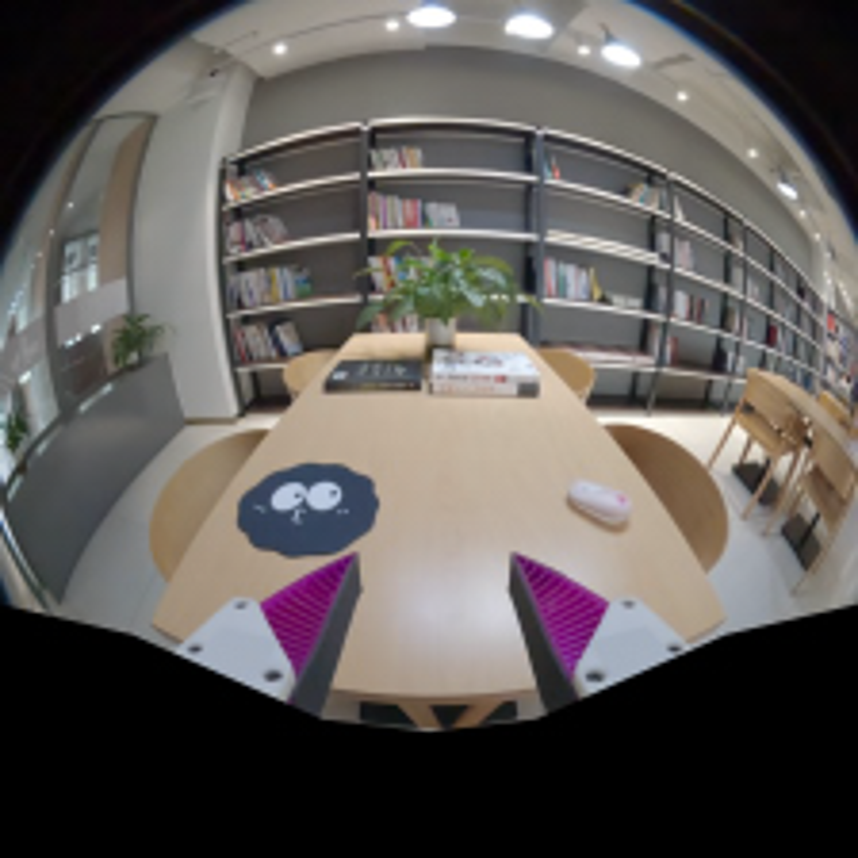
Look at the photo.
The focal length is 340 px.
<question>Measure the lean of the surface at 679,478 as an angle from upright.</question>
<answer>14 deg</answer>
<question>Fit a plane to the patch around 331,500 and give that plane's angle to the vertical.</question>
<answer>90 deg</answer>
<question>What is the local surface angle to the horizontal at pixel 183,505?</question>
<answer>62 deg</answer>
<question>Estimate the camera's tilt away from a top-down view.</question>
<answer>61 deg</answer>
